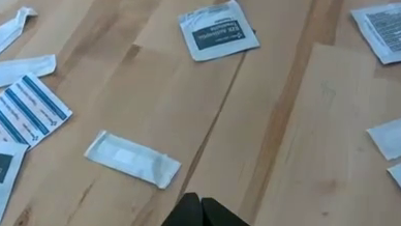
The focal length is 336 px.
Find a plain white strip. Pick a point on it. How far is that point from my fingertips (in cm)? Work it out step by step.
Where the fingertips would meet: pixel (204, 210), depth ~ 11.0 cm
Plain white strip: pixel (132, 158), depth ~ 21.3 cm
Ahead = object depth - fingertip depth = 21.3 - 11.0 = 10.3 cm
Right of the fingertips ~ -3.6 cm
Down from the fingertips ~ -1.5 cm
Distance = sqrt(ahead**2 + right**2 + down**2) = sqrt(10.3**2 + (-3.6)**2 + (-1.5)**2) = 11.0 cm
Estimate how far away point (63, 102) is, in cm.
24.2
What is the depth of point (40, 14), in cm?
29.5
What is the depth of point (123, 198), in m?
0.200
